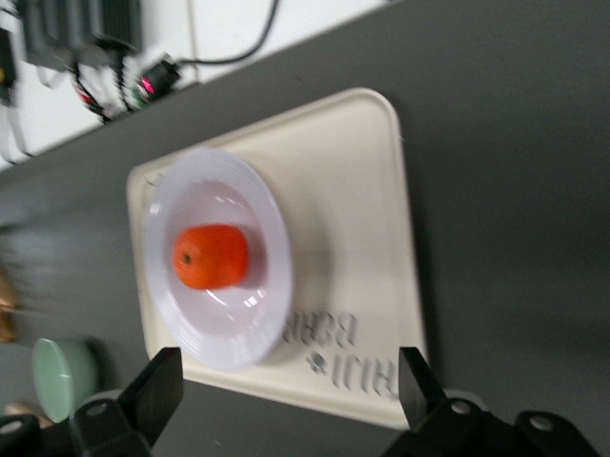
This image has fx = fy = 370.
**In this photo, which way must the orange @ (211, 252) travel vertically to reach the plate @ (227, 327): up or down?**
down

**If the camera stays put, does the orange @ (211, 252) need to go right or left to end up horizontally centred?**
right

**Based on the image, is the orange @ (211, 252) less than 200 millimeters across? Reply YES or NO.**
YES

